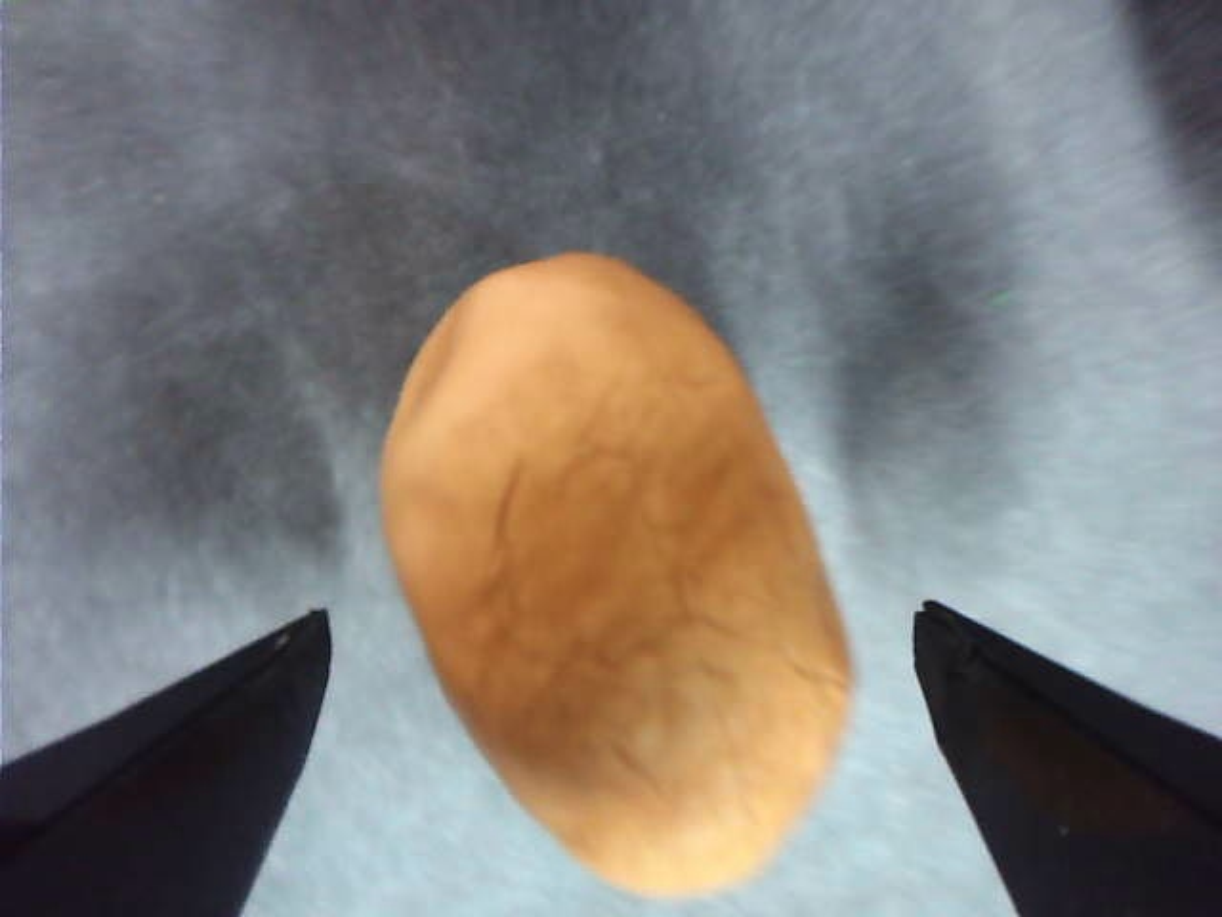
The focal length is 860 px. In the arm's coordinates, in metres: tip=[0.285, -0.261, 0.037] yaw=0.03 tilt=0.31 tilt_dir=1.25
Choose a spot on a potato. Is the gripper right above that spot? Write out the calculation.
Potato: at (615, 575)
Where the gripper would land: (625, 634)
Gap right in the image: about -0.003 m
Gap up in the image: about 0.014 m
Image right, in the arm's axes = (cos(yaw), sin(yaw)) = (cos(0.03), sin(0.03)) = (1.000, 0.030)
Image up, in the arm's axes = (-sin(yaw), cos(yaw)) = (-0.030, 1.000)
Move = gap right * image right + gap up * image up = -0.003 * (1.000, 0.030) + 0.014 * (-0.030, 1.000) = (-0.003, 0.014) m
Target = tip + move = (0.285, -0.261) + (-0.003, 0.014) = (0.282, -0.247) m
Distance to move = sqrt((-0.003)^2 + 0.014^2) = 0.014 m
Lined up (within 0.02 m)? 0.014 < 0.02, so yes
